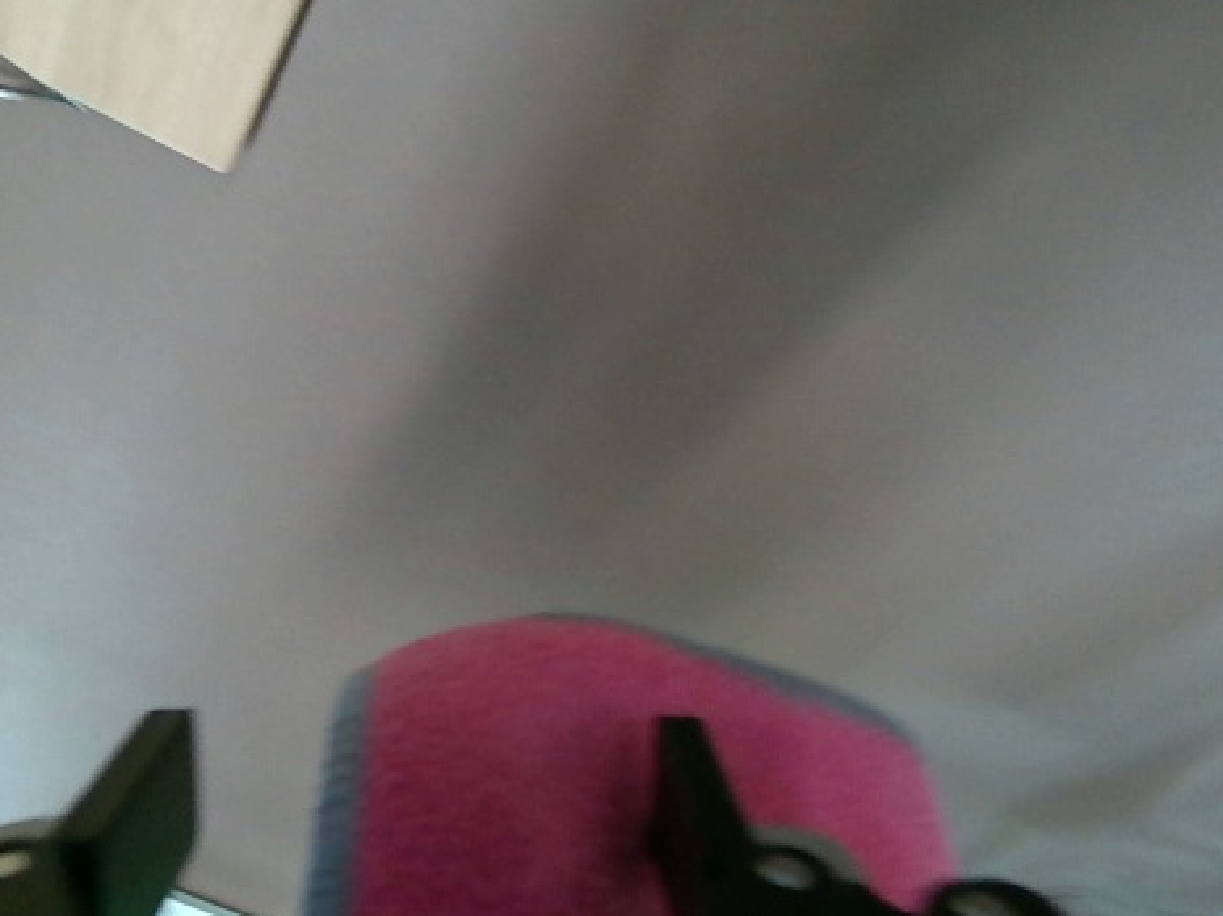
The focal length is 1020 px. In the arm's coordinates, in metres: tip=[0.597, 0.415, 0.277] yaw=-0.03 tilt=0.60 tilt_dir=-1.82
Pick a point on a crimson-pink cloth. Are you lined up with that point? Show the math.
Crimson-pink cloth: pixel (481, 877)
Spot straight below the gripper: (564, 71)
Error right in the picture ≈ 0.013 m (as if seen from straight overhead; perspective puts the point's pixel left of the landing spot)
Error up in the picture ≈ 0.016 m (as if seen from straight overhead; perspective puts the point's pixel below the landing spot)
Picture right, in the arm's axes = (cos(yaw), sin(yaw)) = (cos(-0.03), sin(-0.03)) = (1.000, -0.030)
Picture up, in the arm's axes = (-sin(yaw), cos(yaw)) = (0.030, 1.000)
Move = error right × picture right + error up × picture up = 0.013 × (1.000, -0.030) + 0.016 × (0.030, 1.000) = (0.013, 0.016) m
New position = tip + move = (0.597, 0.415) + (0.013, 0.016) = (0.610, 0.431) m
Length of the move = √(0.013² + 0.016²) = 0.021 m
Lined up (within 0.02 m)? 0.021 ≥ 0.02, so no
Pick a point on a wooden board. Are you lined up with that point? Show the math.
Wooden board: pixel (161, 45)
Spot straight below the gripper: (564, 71)
Error right in the picture ≈ -0.147 m
Error up in the picture ≈ 0.010 m
Picture right, in the arm's axes = (cos(yaw), sin(yaw)) = (cos(-0.03), sin(-0.03)) = (1.000, -0.030)
Picture up, in the arm's axes = (-sin(yaw), cos(yaw)) = (0.030, 1.000)
Move = error right × picture right + error up × picture up = -0.147 × (1.000, -0.030) + 0.010 × (0.030, 1.000) = (-0.147, 0.014) m
New position = tip + move = (0.597, 0.415) + (-0.147, 0.014) = (0.450, 0.429) m
Length of the move = √((-0.147)² + 0.014²) = 0.148 m
Lined up (within 0.02 m)? 0.148 ≥ 0.02, so no
